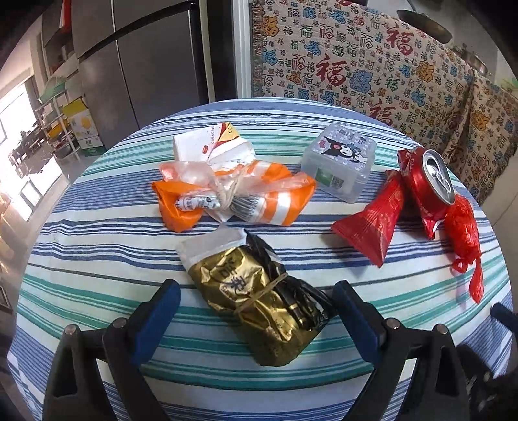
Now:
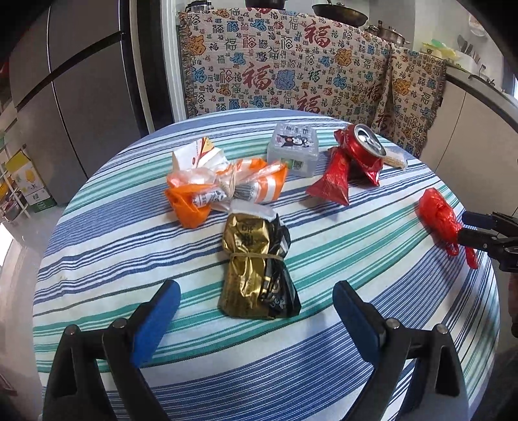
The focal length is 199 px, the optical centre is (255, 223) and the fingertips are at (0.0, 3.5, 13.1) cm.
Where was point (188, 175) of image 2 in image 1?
[180, 169]
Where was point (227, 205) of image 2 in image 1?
[223, 215]
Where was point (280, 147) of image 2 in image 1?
[319, 154]
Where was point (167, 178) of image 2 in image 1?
[159, 168]
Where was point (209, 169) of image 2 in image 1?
[210, 166]
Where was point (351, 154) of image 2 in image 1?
[410, 187]
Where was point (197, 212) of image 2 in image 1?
[178, 217]
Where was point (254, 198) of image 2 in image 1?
[255, 217]
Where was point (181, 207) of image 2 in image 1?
[163, 206]
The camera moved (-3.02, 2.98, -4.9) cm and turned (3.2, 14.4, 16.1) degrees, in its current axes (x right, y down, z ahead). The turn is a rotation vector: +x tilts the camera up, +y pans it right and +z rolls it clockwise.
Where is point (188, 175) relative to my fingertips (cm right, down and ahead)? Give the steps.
In image 1: (180, 169)
Lens distortion: small
Without the rotation = (180, 169) rotated by (-3.2, -14.4, -16.1) degrees = (104, 207)
Shift in x = 104 − 188 = -84 px
Pixels from centre = 104 − 255 = -151 px
Depth = (focal length × move right − pixels from centre × move ahead) ÷ shift = (199 × (-3.02) − (-151) × (-4.9)) ÷ (-84) = (-600.98 − 739.9) ÷ (-84) = -1340.88 ÷ (-84) = 16.0 cm
Right of the camera ≈ -5.8 cm
Down from the camera ≈ -4.2 cm
Offset = (right, down, depth) − fingertips = (-5.8, -4.2, 16.0) − (0.0, 3.5, 13.1) = (-5.8, -7.7, 2.9) cm
If I closed now, would that point be between the fingertips? no
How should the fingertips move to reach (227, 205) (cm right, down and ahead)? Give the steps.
In image 1: (223, 215)
Lens distortion: small
Without the rotation = (223, 215) rotated by (-3.2, -14.4, -16.1) degrees = (170, 243)
Shift in x = 170 − 227 = -57 px
Pixels from centre = 170 − 255 = -85 px
Depth = (focal length × move right − pixels from centre × move ahead) ÷ shift = (199 × (-3.02) − (-85) × (-4.9)) ÷ (-57) = (-600.98 − 416.5) ÷ (-57) = -1017.48 ÷ (-57) = 17.9 cm
Right of the camera = (x − centre x) × depth ÷ focal length = (227 − 255) × 17.9 ÷ 199 = -2.5 cm
Down from the camera = (y − centre y) × depth ÷ focal length = (205 − 223) × 17.9 ÷ 199 = -1.6 cm
Offset = (right, down, depth) − fingertips = (-2.5, -1.6, 17.9) − (0.0, 3.5, 13.1) = (-2.5, -5.1, 4.8) cm
If I closed now, would that point be between the fingertips? no
